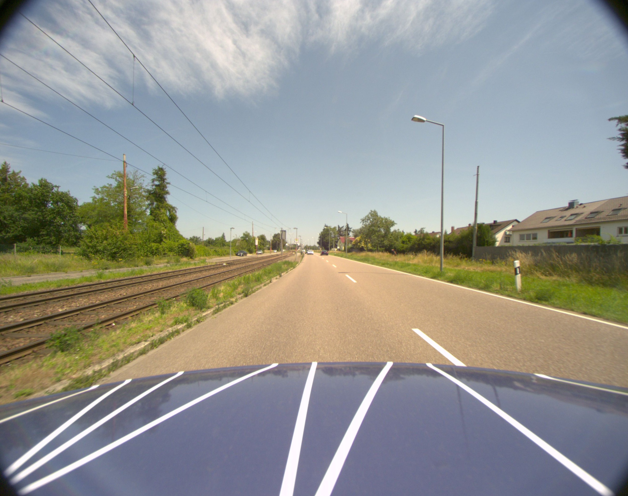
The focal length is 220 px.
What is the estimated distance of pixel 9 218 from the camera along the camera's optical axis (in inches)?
1576

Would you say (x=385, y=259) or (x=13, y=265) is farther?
(x=385, y=259)

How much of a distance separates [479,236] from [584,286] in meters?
17.4

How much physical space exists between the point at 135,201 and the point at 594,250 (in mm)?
51704

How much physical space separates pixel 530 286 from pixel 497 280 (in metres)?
1.29

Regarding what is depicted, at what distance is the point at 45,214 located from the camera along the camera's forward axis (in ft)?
137

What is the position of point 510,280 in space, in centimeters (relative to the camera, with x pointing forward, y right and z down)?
(1040, 926, 152)

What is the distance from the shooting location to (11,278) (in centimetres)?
1282

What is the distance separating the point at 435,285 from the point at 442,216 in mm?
4312

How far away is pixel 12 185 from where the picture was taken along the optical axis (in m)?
43.0

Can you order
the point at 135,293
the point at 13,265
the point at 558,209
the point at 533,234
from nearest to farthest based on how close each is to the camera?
the point at 135,293, the point at 13,265, the point at 558,209, the point at 533,234

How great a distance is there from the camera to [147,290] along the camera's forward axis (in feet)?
31.2

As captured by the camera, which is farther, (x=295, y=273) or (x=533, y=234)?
(x=533, y=234)

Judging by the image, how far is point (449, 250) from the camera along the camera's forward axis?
28226 mm

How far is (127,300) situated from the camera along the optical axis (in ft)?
23.6

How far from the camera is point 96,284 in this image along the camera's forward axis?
10611 mm

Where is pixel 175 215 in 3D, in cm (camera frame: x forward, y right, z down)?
(4369, -2696, -623)

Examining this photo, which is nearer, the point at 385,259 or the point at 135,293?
the point at 135,293

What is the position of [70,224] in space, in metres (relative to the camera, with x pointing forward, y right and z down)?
(43.70, -47.33, -4.53)

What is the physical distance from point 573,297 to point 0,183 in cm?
7623

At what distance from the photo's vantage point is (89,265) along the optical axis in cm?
1853

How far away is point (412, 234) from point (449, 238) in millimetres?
33271

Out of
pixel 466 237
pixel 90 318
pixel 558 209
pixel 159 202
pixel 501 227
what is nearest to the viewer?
pixel 90 318
